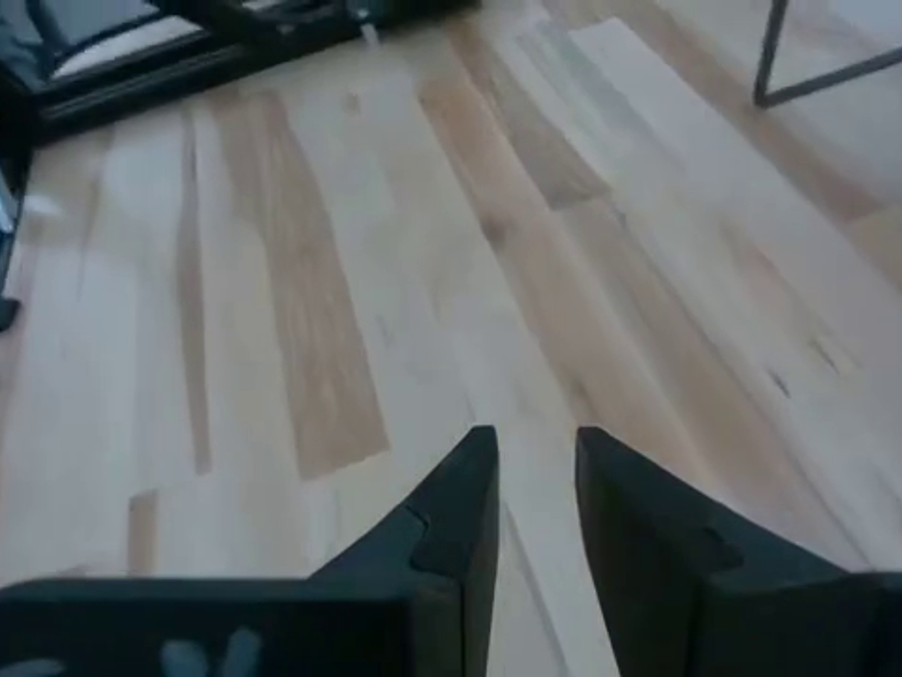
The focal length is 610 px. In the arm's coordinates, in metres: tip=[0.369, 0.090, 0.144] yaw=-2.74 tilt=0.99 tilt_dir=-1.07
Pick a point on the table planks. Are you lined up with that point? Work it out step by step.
Table planks: at (344, 283)
Spot straight below the gripper: (565, 628)
Offset right in the picture ≈ -0.116 m
Offset up in the picture ≈ 0.196 m
Picture right, in the arm's axes = (cos(yaw), sin(yaw)) = (cos(-2.74), sin(-2.74)) = (-0.920, -0.391)
Picture up, in the arm's axes = (-sin(yaw), cos(yaw)) = (0.391, -0.920)
Move = offset right · picture right + offset up · picture up = -0.116 · (-0.920, -0.391) + 0.196 · (0.391, -0.920) = (0.183, -0.135) m
New position = tip + move = (0.369, 0.090) + (0.183, -0.135) = (0.552, -0.045) m
Distance to move = √(0.183² + (-0.135)²) = 0.227 m
Lined up (within 0.02 m)? 0.227 ≥ 0.02, so no
